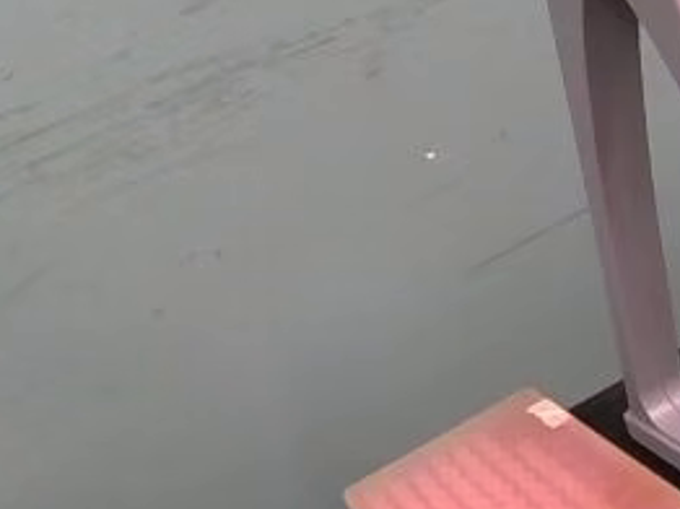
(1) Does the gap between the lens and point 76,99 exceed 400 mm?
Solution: Yes
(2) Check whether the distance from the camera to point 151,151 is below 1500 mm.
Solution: Yes
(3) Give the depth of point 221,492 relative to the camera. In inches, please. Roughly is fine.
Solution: 29 in
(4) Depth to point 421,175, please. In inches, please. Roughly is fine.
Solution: 28 in
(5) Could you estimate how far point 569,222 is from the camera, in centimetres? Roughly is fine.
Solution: 74 cm
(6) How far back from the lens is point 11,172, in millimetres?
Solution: 649 mm
